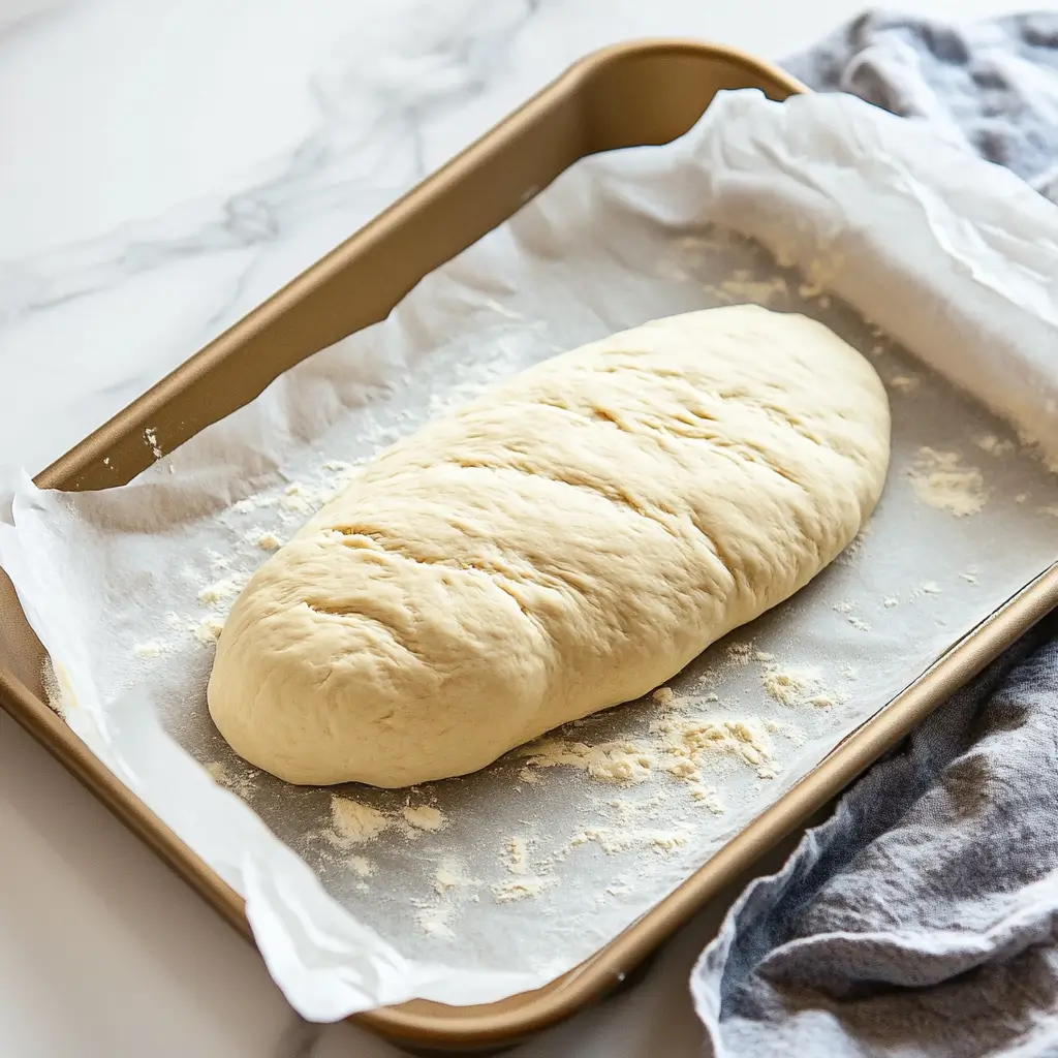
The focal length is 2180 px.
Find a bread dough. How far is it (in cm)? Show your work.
Location: (553, 549)
Edges: (224, 729), (875, 375)
Size in the image = √((875 - 224)² + (729 - 375)²) = 741 px
True size ≈ 25.0 cm
Depth = focal length × true size / size in the image = 2180 × 25.0 / 741 = 73.5 cm
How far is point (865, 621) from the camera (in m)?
0.764
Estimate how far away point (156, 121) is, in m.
0.962
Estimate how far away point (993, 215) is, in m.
0.829
